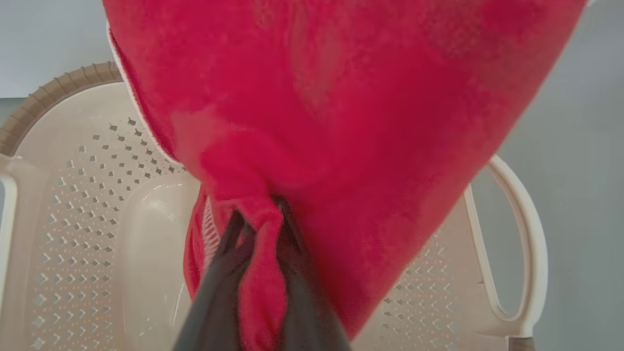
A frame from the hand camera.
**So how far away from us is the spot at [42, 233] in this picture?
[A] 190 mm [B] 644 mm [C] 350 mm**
A

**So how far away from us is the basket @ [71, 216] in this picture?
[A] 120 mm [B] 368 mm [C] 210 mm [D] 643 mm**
C

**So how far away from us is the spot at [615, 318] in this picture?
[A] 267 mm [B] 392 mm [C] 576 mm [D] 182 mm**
B

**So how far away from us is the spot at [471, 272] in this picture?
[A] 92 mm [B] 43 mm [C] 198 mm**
C

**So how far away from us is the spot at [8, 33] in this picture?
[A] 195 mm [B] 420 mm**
A

